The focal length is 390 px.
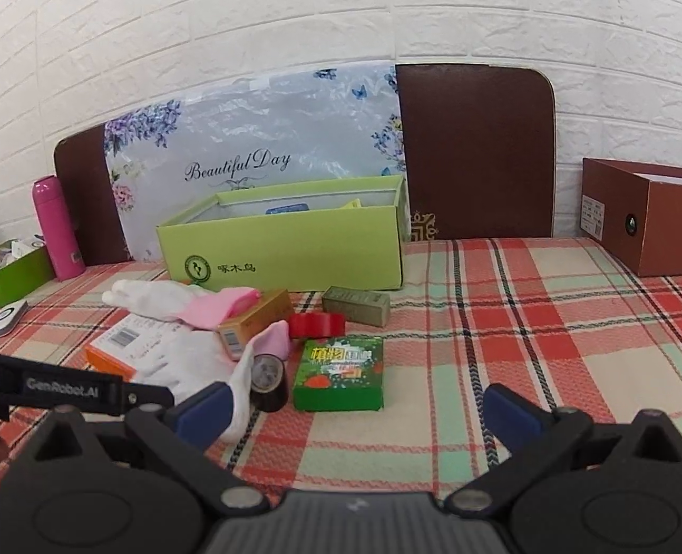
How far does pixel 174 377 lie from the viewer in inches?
9.93

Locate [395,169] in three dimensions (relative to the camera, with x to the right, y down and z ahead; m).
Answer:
(0.072, -0.145, 0.511)

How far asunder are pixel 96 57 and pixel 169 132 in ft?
0.81

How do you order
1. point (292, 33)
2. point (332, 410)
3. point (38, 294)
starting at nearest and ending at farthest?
point (332, 410) < point (292, 33) < point (38, 294)

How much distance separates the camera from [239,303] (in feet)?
1.09

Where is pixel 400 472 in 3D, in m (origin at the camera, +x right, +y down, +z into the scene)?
(0.033, 0.111, 0.201)

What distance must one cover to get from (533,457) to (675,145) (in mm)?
665

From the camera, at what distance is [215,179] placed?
55.6cm

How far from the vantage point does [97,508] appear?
0.147ft

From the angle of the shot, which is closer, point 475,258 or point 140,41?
point 475,258

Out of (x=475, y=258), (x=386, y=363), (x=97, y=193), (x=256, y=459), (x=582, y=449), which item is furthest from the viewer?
(x=97, y=193)

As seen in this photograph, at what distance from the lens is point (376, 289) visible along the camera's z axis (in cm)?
40.6

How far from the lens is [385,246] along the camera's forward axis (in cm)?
38.1

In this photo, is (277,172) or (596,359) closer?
(596,359)

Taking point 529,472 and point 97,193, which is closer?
point 529,472

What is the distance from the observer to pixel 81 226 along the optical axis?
638 millimetres

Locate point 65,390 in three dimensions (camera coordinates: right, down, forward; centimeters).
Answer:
(-12.2, 4.9, 13.6)

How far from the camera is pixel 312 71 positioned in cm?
48.4

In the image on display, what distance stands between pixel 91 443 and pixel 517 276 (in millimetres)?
412

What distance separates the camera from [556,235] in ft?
1.73

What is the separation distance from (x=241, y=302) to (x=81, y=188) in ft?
1.70

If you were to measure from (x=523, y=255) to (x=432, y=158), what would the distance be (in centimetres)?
17.6

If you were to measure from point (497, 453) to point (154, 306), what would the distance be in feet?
1.00
